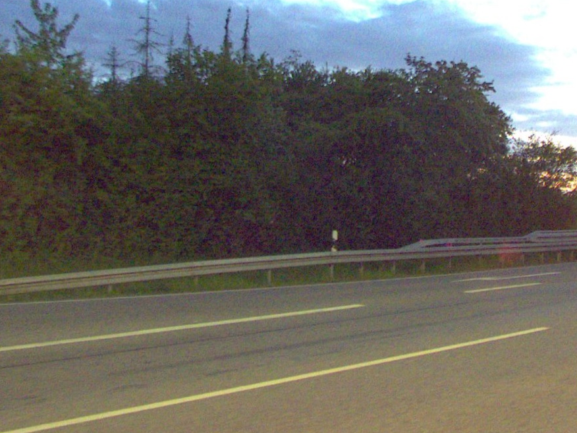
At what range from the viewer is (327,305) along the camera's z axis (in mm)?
11514

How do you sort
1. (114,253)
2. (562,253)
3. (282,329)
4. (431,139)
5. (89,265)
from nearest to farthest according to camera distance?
1. (282,329)
2. (89,265)
3. (114,253)
4. (431,139)
5. (562,253)

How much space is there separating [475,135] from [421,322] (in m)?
18.1

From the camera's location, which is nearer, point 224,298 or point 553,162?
point 224,298

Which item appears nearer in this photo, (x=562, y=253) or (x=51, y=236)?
(x=51, y=236)

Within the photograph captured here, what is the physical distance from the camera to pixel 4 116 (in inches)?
668

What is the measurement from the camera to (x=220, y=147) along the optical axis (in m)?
21.7

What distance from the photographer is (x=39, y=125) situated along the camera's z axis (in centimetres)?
1724

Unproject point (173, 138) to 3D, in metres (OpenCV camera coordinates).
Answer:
(-3.32, -2.19, 19.27)

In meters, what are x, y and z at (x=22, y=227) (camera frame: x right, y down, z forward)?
(-6.89, 0.26, 17.41)

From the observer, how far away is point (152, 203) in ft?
62.9

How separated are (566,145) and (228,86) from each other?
62.9 ft

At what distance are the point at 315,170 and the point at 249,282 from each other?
7536 millimetres

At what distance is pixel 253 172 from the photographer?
20774 mm

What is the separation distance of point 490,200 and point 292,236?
10.7m

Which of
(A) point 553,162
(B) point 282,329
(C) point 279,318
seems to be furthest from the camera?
(A) point 553,162

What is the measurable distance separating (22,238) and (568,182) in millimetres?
25000

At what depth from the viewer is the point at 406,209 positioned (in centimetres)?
2524

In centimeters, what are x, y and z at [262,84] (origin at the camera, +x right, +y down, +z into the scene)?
(-78, -393, 2041)

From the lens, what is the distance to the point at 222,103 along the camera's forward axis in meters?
19.8

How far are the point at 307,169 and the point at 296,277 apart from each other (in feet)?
15.6

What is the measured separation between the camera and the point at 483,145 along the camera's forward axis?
25.8 metres

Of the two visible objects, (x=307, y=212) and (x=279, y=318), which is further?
(x=307, y=212)
